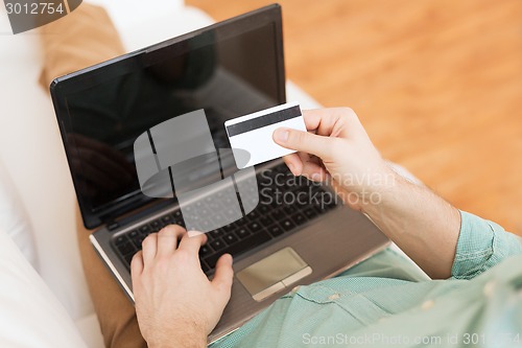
How far is the white credit card at (261, 134) from where the picture was taken? Reply in plain English.
=> The white credit card at (261, 134) sits about 1.15 m away.
What is the distance between the laptop keyboard at (251, 226) and the laptop at (219, 95), measured point to point? Reply in plain English.
=> My estimate is 0.18 m.
What distance is the laptop keyboard from the camera at? Reply in plain English.
=> I'd estimate 1.31 m.
distance from camera to the laptop? Reply in plain English.
=> Maybe 1.31 m.
How far does the camera sit from the black laptop screen at (162, 96)? Reply in plain English.
=> I'd estimate 1.28 m.
How far would I have to move to get from the white credit card at (261, 134) to the spot at pixel (331, 247) in a straight line? Reply in plain English.
=> Around 0.22 m, point to point.
What's the depth of the spot at pixel (338, 263) in this frame? Reply in plain English.
=> About 1.27 m from the camera.
